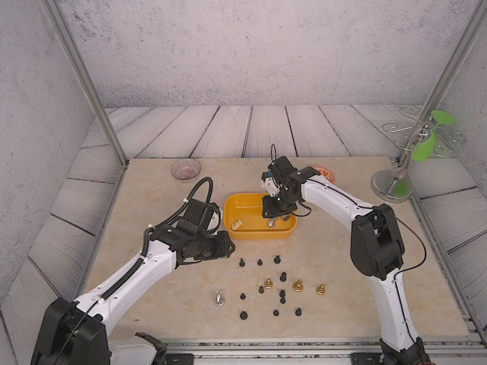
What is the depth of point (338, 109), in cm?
109.6
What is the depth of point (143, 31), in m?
0.881
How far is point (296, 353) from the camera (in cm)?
77.9
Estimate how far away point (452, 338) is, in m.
0.815
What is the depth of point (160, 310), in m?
0.852
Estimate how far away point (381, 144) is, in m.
1.220
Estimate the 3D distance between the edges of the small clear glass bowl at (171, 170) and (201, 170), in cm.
11.8
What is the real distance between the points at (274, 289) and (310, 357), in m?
0.192
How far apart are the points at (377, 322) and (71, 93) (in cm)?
114.5
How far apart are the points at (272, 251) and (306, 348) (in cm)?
28.9
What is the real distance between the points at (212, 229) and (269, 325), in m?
0.337
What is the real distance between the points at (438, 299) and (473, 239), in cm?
21.0
